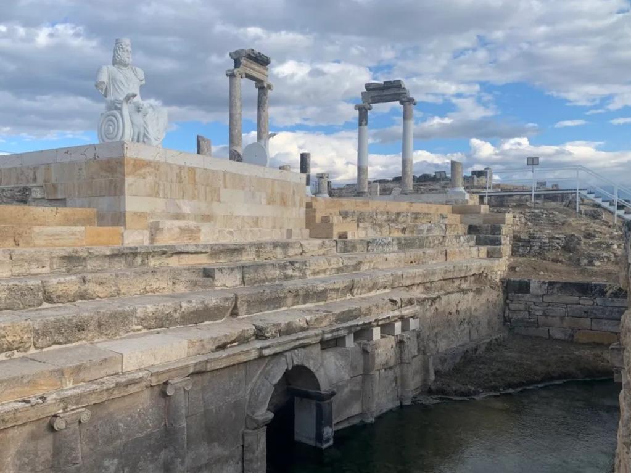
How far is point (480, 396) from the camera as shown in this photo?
9.16m

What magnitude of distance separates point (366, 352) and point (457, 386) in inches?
94.7

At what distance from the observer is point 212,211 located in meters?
8.71

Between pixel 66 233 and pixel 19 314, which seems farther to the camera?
pixel 66 233

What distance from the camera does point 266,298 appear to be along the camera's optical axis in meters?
6.46

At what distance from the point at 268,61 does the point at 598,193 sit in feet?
50.0

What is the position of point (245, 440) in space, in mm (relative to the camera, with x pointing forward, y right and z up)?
(5574, -710, -2081)

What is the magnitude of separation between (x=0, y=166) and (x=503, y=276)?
10735 millimetres

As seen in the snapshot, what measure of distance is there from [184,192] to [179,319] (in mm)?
3216

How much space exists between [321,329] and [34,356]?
3293mm

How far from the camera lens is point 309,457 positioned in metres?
6.74

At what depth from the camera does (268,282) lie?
23.0ft

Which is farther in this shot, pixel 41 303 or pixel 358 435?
pixel 358 435

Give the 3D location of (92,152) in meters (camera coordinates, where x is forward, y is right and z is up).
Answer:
(7.62, -3.10, 1.18)

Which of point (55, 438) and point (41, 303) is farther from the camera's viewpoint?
point (41, 303)

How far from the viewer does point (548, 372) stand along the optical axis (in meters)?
10.3

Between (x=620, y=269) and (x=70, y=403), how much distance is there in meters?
5.51

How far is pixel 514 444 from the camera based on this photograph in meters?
7.43

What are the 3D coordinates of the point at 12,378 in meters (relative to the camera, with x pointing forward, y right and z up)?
(3.75, -2.07, -0.97)

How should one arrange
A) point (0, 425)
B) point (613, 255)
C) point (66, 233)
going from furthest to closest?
point (613, 255)
point (66, 233)
point (0, 425)

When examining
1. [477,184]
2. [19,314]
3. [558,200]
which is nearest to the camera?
[19,314]

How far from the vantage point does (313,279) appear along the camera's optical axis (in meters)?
7.73

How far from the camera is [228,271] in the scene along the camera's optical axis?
650cm
